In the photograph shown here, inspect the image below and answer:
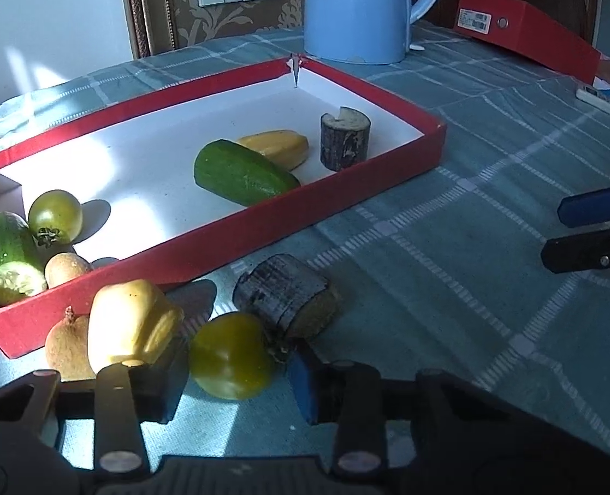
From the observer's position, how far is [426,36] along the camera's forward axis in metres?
0.664

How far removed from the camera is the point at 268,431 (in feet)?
0.481

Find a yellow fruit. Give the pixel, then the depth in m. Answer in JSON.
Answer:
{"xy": [131, 321], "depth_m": 0.136}

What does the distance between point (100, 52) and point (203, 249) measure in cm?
61.4

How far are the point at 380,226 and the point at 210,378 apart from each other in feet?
0.487

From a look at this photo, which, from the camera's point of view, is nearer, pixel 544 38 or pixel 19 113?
pixel 19 113

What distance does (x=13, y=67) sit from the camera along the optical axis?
521mm

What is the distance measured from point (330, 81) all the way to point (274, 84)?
2.29 inches

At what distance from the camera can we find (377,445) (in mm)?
67

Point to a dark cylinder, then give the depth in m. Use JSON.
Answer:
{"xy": [344, 141], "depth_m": 0.265}

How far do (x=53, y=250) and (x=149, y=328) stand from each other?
0.375ft

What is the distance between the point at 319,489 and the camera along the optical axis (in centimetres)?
5.5

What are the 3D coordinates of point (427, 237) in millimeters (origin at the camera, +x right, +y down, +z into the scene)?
(74, -6, 238)

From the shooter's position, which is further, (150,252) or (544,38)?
(544,38)

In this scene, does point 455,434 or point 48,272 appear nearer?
point 455,434

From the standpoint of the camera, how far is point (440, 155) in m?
0.291

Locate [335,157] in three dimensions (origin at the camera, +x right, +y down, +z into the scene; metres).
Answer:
(0.021, -0.061, 0.276)

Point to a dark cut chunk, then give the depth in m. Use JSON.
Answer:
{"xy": [286, 293], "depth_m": 0.155}

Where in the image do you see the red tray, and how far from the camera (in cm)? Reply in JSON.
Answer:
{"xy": [254, 233], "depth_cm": 21.1}

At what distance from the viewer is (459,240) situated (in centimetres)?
23.7

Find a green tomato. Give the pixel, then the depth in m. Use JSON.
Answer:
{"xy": [232, 364], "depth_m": 0.131}

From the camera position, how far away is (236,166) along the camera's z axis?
22.8 centimetres

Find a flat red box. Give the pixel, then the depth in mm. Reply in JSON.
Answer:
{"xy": [527, 31], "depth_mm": 550}
